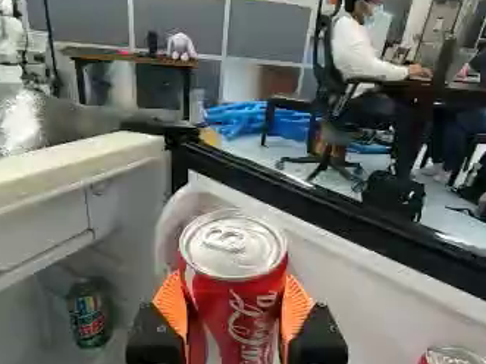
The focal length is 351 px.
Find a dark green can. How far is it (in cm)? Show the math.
Position in the image: (88, 311)
Edge pixels: (68, 316), (113, 309)
Size in the image = √((113 − 68)² + (316 − 309)²) = 46 px
True size ≈ 7.4 cm
Distance = focal length × true size ÷ size in the image = 351 × 7.4 ÷ 46 = 56.5 cm
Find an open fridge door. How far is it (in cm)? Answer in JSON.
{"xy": [413, 247], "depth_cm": 29.1}
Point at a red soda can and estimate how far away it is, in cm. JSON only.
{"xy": [234, 302], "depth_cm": 16.9}
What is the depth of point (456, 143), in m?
2.598
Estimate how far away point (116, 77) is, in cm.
332.0
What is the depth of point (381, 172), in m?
2.312
